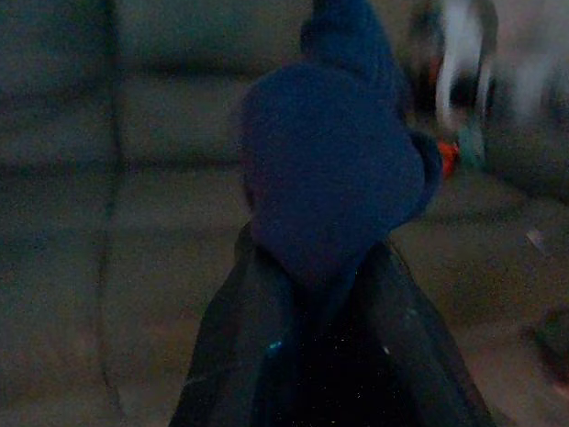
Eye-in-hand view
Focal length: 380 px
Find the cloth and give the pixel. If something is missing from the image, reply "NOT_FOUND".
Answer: (x=329, y=179)
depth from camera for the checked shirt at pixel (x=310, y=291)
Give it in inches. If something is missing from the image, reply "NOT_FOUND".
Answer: NOT_FOUND
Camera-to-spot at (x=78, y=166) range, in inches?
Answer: Approx. 32.9in
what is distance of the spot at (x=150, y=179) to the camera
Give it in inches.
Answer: Approx. 32.8in
